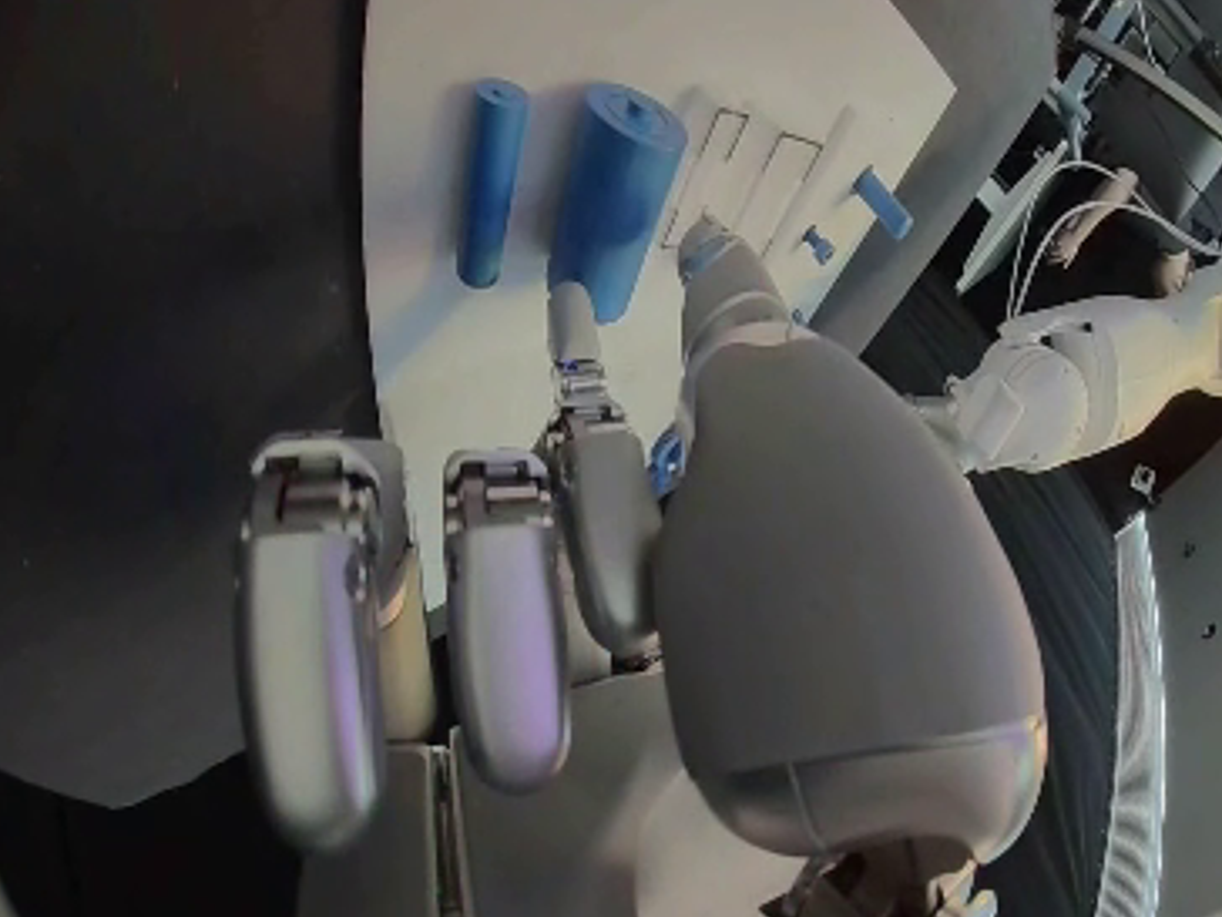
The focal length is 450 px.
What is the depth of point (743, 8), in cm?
13.4
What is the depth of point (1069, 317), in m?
0.32
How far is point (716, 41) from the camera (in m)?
0.14
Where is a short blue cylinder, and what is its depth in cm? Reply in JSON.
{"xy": [498, 105], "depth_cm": 9.6}
